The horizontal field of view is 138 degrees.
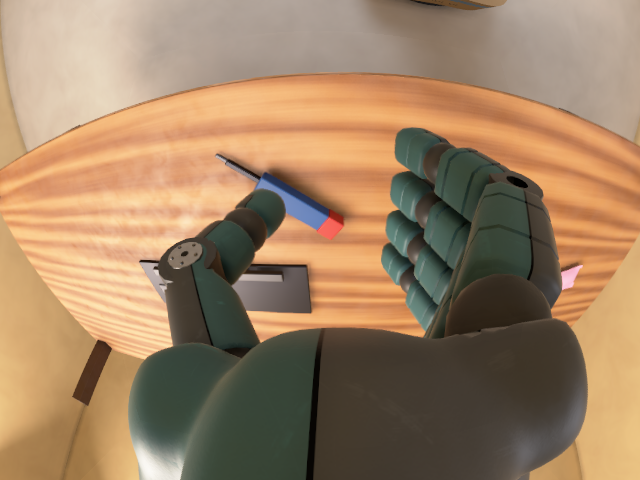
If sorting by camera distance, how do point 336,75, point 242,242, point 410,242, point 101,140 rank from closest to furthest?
point 242,242 → point 410,242 → point 336,75 → point 101,140

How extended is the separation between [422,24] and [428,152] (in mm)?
1031

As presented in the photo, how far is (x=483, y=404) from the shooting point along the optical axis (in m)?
0.026

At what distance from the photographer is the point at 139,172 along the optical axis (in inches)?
12.91

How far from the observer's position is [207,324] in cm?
8.5

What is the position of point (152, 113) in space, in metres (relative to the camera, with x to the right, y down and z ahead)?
(-0.219, -0.165, 0.272)

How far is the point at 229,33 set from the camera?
77.3 cm

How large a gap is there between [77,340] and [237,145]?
2.543 metres

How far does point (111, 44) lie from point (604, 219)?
1.829 metres

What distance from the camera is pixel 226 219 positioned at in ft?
0.474

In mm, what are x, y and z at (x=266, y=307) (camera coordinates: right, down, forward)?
(-104, 131, 498)

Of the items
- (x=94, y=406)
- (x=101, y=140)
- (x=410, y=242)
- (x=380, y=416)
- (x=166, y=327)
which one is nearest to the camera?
(x=380, y=416)

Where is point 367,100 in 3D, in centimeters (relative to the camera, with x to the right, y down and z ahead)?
(5.3, -15.5, 26.5)

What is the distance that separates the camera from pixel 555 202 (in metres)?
0.320

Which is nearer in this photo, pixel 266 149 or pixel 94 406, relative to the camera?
pixel 266 149

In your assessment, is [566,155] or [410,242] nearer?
[410,242]

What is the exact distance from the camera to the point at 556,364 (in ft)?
0.084

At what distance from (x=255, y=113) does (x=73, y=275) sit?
71.1 centimetres

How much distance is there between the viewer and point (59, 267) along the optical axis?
506 mm

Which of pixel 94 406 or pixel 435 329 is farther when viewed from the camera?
pixel 94 406

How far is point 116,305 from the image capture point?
580 millimetres

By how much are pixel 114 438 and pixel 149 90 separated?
2.443 metres

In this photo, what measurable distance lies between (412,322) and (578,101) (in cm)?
143.5
